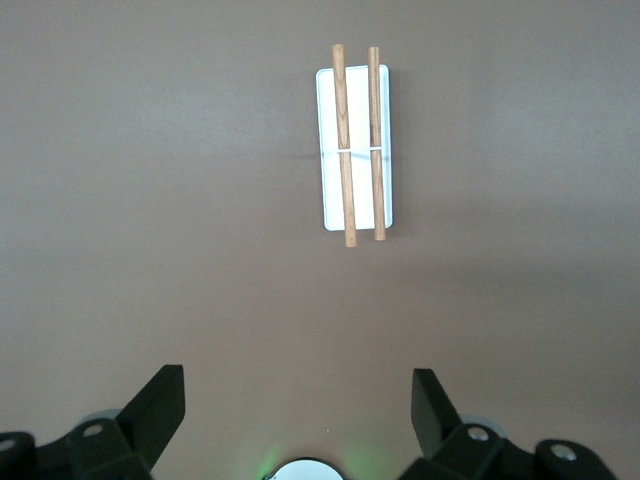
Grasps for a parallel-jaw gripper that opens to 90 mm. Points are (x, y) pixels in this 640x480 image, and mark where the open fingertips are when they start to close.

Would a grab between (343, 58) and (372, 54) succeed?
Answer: No

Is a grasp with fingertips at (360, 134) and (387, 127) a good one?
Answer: Yes

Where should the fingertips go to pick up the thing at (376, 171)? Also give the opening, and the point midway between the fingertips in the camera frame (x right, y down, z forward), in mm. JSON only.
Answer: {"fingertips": [[360, 150], [387, 148]], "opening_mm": 37, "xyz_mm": [68, -128, 522]}

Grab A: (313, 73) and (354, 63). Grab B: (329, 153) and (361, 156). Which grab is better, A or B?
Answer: B

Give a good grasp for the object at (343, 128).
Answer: [[330, 152], [358, 150]]

